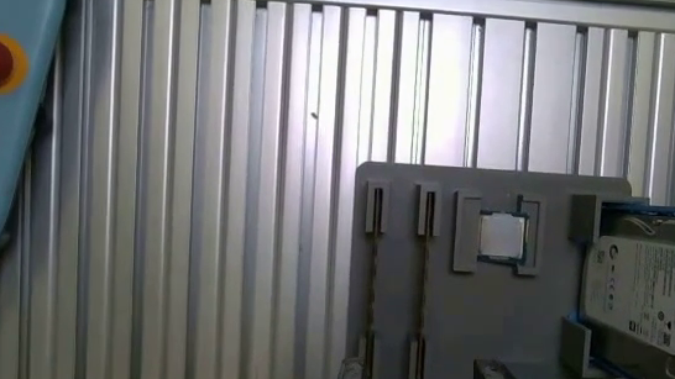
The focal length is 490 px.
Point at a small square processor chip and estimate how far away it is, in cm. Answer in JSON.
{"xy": [502, 237], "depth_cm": 35.2}
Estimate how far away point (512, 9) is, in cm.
36.0
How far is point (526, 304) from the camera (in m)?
0.364
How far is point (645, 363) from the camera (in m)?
0.282
